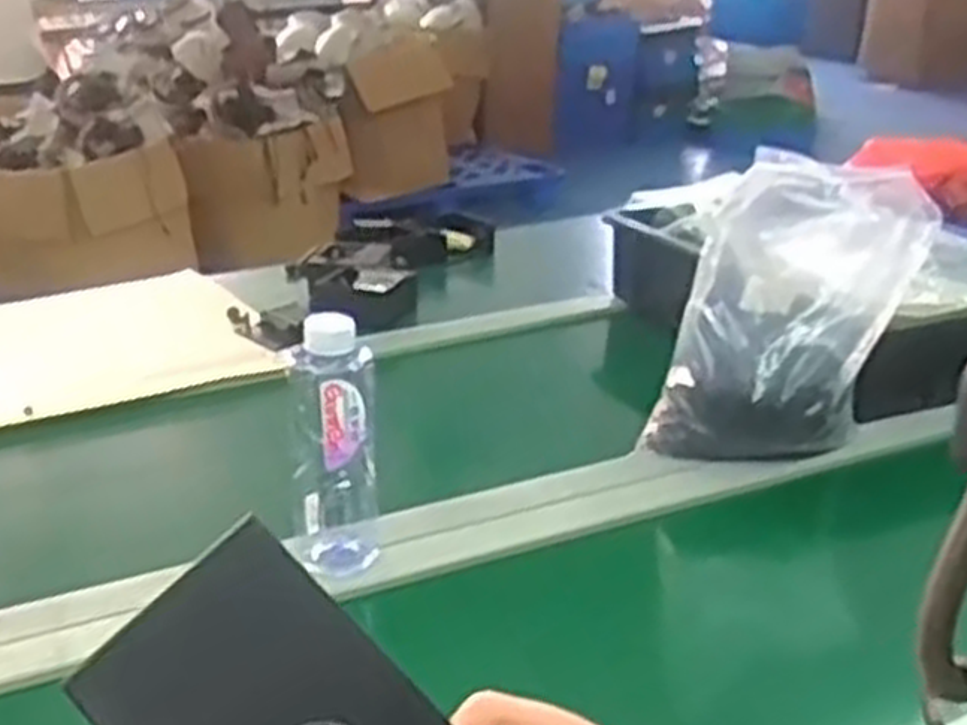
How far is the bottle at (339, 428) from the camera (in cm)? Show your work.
Endpoints: (329, 311), (338, 577)
Actual size ~ 17.7 cm
Size in pixels = sqrt((338 - 329)**2 + (577 - 311)**2) = 266 px
Focal length ~ 1190 px
Depth = focal length * actual size / size in pixels = 1190 * 17.7 / 266 = 79.2 cm
